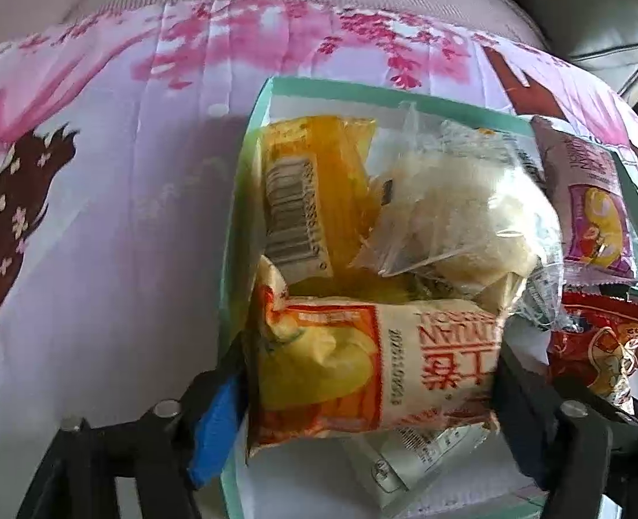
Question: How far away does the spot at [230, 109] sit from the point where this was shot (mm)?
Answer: 214mm

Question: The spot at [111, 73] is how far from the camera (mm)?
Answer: 221mm

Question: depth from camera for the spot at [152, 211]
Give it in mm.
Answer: 174mm

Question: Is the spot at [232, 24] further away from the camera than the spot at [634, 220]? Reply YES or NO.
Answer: YES

